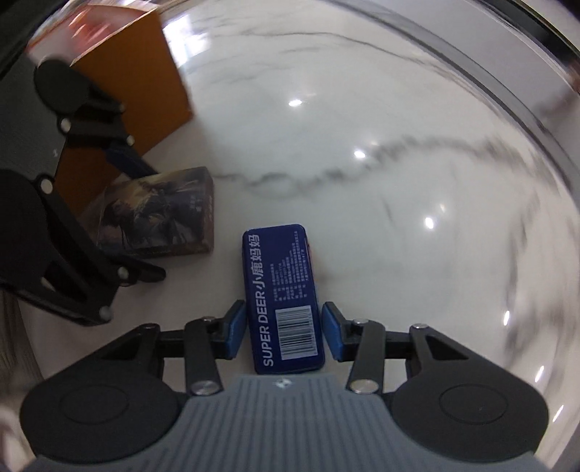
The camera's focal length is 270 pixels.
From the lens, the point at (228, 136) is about 9 inches away.
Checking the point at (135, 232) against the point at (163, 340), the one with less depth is the point at (163, 340).
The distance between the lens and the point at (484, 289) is 7 inches.
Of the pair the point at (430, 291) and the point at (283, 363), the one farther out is the point at (430, 291).
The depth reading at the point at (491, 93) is 32 inches.
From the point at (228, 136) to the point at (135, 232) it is 5 inches.
